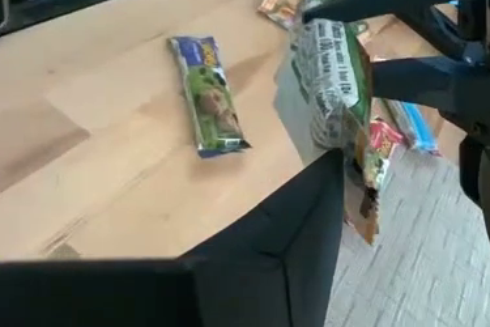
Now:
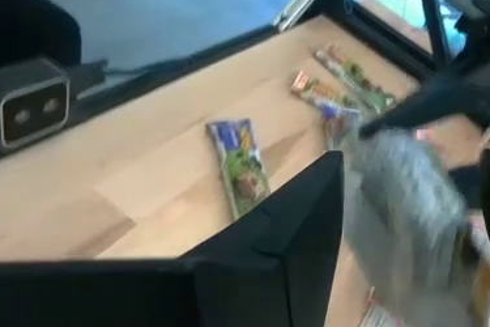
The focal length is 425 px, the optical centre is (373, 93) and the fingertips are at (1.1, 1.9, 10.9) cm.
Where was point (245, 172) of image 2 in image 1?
[207, 88]
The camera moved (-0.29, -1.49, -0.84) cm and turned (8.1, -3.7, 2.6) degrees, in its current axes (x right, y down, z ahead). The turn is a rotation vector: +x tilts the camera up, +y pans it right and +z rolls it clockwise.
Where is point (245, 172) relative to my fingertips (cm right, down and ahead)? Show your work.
In image 1: (207, 88)
Lens distortion: small
Corrected for the turn = (207, 88) rotated by (-8.1, 3.7, -2.6) degrees = (238, 155)
Parallax in y = 155 - 172 = -17 px
Pixels from centre = 155 - 93 = 62 px
Depth = (focal length * move down - pixels from centre * move ahead) / parallax = (425 * (-1.49) - 62 * (-0.84)) / (-17) = (-633.25 - (-52.08)) / (-17) = -581.17 / (-17) = 34.2 cm
Right of the camera = (x - centre x) * depth / focal length = (245 - 373) * 34.2 / 425 = -10.3 cm
Down from the camera = (y - centre y) * depth / focal length = (172 - 93) * 34.2 / 425 = 6.4 cm
Offset = (right, down, depth) - fingertips = (-10.3, 6.4, 34.2) - (1.1, 1.9, 10.9) = (-11.4, 4.5, 23.3) cm
Would the fingertips close on that exact spot? no
